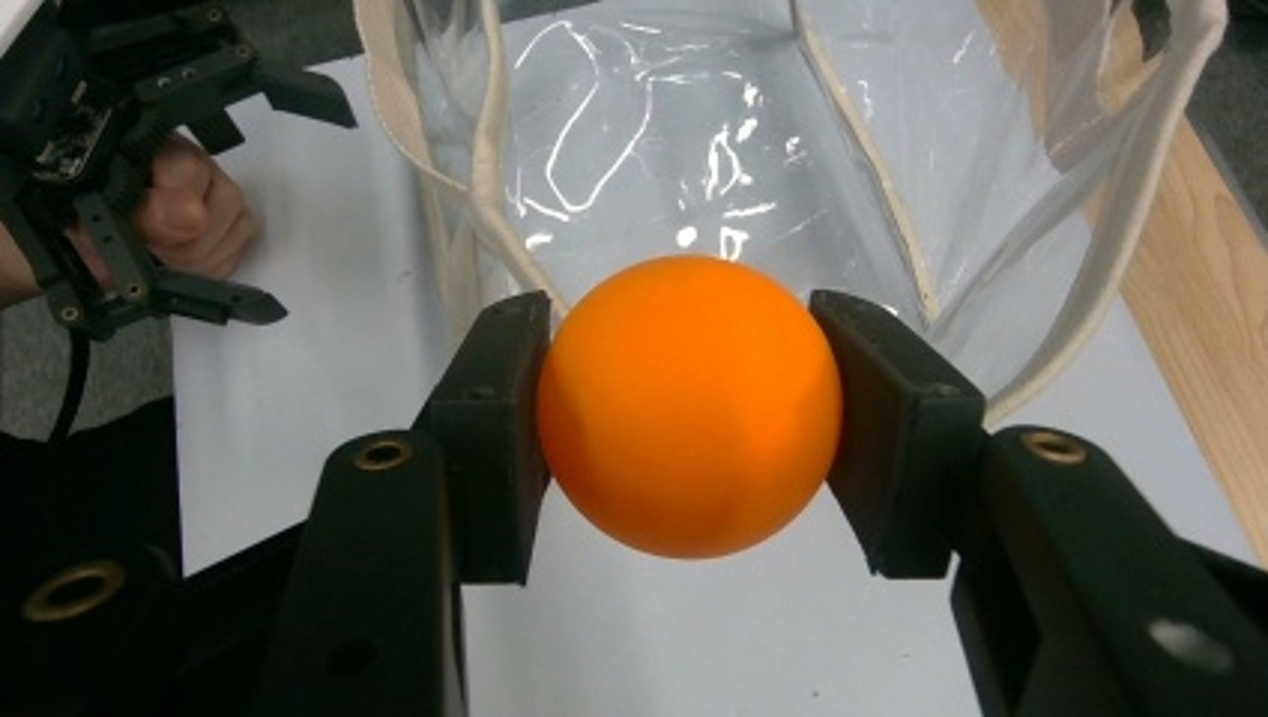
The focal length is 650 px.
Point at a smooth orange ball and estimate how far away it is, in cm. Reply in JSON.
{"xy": [689, 389], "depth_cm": 8.5}
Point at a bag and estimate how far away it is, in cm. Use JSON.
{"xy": [901, 150], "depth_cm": 36.0}
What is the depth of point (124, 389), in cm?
104.6
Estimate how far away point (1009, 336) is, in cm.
33.1
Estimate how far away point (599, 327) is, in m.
0.092
